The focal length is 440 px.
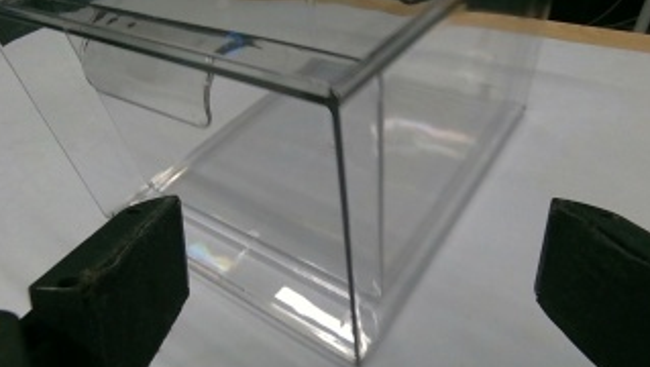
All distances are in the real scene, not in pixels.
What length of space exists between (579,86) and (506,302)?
0.175 metres

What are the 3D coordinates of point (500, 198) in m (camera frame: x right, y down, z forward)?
(0.085, 0.008, 0.215)

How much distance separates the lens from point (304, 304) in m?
0.179

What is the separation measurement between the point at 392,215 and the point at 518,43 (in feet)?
0.379

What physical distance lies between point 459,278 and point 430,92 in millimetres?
90

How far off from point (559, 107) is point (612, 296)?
0.724 ft

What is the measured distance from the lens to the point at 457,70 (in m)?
0.137

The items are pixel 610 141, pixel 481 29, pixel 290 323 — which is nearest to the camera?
pixel 481 29

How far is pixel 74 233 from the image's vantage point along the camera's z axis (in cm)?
22.8

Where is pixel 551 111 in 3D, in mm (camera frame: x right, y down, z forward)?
(134, -43, 263)

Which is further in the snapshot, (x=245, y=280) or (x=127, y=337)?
(x=245, y=280)

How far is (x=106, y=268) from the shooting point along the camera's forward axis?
6.6cm

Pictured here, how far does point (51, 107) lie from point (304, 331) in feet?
0.445

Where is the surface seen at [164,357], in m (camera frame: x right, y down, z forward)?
(-0.062, 0.068, 0.168)

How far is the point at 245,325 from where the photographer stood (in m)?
0.175

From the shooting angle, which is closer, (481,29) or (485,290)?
(481,29)

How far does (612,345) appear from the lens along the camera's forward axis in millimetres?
74

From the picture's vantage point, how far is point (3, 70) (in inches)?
15.33

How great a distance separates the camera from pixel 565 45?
0.317m

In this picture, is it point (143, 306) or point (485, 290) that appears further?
point (485, 290)

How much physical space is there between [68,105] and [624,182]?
0.827ft

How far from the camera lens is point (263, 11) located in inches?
10.16

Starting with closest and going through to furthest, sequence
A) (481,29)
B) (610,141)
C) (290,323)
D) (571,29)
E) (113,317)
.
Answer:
(113,317)
(481,29)
(290,323)
(610,141)
(571,29)
